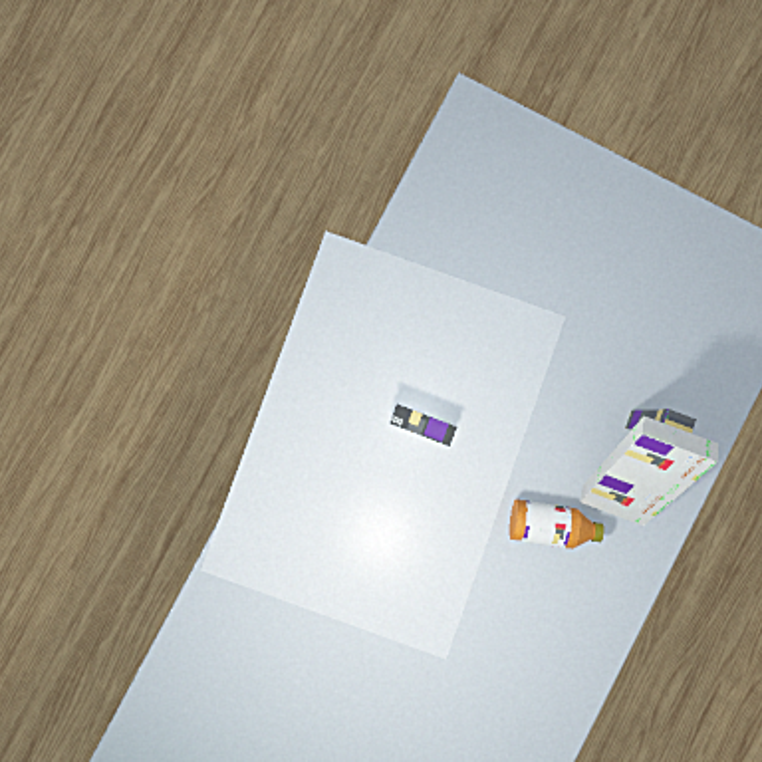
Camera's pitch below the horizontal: 86°
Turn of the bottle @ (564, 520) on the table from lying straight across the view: 9°
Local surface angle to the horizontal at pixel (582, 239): 0°
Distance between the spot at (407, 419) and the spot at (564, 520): 29 centimeters
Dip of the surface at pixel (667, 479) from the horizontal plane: 56°
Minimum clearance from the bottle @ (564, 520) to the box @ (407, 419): 14 centimeters
